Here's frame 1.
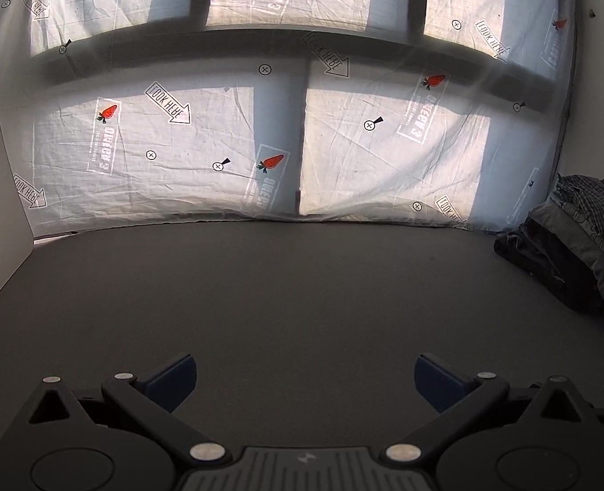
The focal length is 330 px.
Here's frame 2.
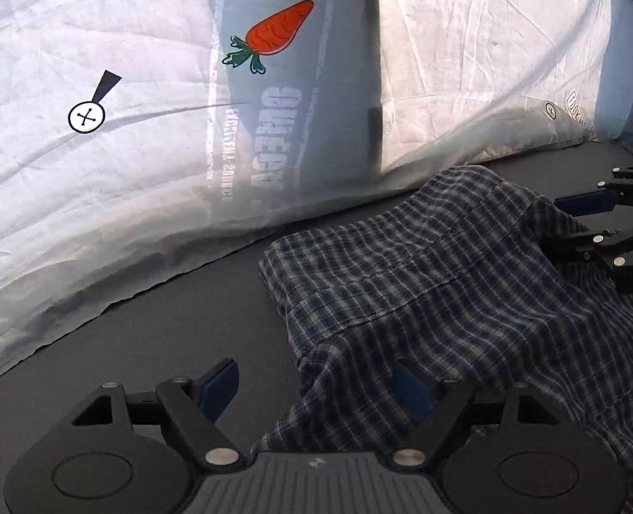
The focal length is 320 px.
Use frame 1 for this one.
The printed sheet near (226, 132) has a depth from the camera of 80 centimetres.
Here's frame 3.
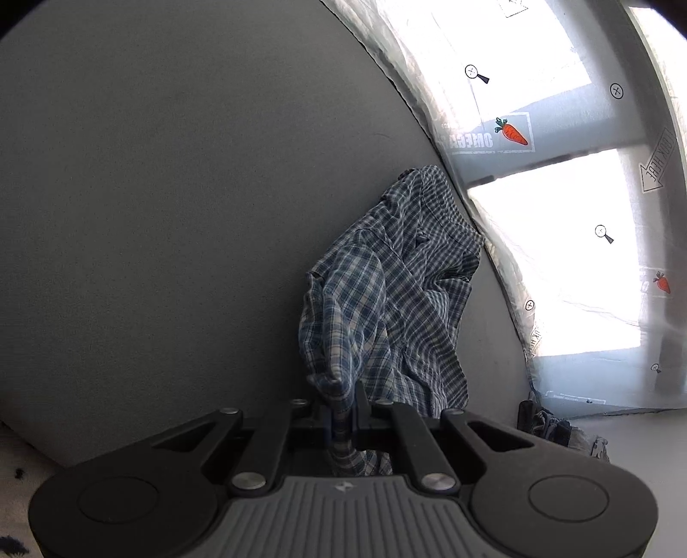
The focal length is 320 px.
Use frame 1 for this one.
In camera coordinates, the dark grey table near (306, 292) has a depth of 63 centimetres.
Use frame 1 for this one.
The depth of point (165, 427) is 6 centimetres.
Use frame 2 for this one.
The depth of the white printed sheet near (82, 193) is 17 centimetres.
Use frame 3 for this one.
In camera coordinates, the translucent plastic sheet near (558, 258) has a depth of 60 centimetres.
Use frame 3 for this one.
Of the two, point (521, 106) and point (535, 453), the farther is point (521, 106).
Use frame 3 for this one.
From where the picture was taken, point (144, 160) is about 21 centimetres away.
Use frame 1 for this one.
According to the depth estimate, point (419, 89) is 77 centimetres from the camera.
